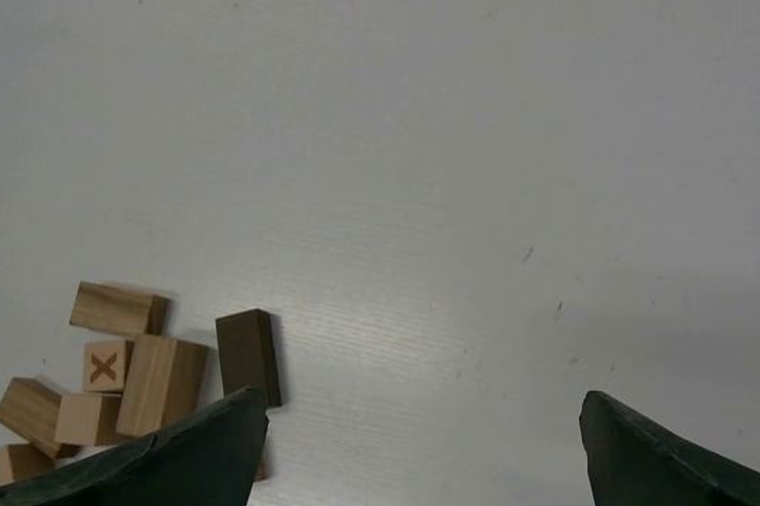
Find the left/right offset of the X-marked cube at column 104, row 367 relative to the tips of the gripper.
(a) left 0.197 m
(b) right 0.197 m
a
how far till the fingertips are even with the X-marked cube at column 104, row 367
(a) 0.110 m
(b) 0.521 m
(c) 0.240 m
a
